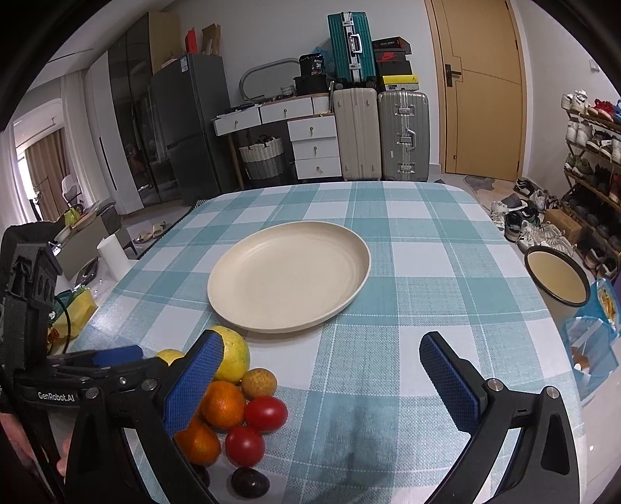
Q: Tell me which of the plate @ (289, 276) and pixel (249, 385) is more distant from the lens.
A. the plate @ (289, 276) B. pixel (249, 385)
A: A. the plate @ (289, 276)
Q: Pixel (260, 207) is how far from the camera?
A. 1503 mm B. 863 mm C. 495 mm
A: C. 495 mm
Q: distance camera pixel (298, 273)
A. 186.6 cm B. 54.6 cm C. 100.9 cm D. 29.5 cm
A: D. 29.5 cm
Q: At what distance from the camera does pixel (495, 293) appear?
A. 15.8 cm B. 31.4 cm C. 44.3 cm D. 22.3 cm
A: D. 22.3 cm
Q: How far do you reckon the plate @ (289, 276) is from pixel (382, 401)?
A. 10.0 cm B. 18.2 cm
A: B. 18.2 cm
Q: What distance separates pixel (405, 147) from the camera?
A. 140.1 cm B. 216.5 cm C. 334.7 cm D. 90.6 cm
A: A. 140.1 cm
